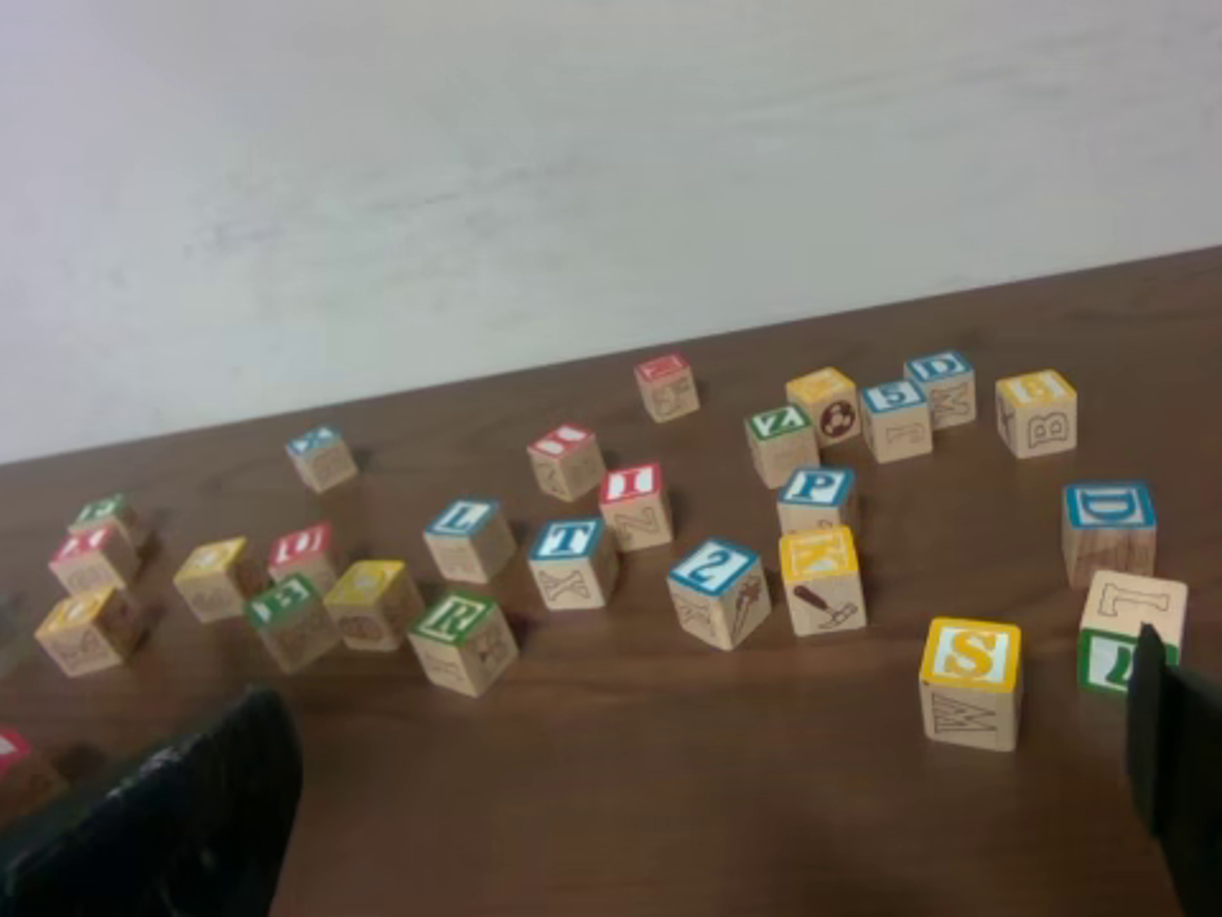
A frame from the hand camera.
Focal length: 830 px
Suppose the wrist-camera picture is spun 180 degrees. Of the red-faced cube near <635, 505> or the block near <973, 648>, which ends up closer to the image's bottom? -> the red-faced cube
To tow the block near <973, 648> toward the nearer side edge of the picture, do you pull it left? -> no
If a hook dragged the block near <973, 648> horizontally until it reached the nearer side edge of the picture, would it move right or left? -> right
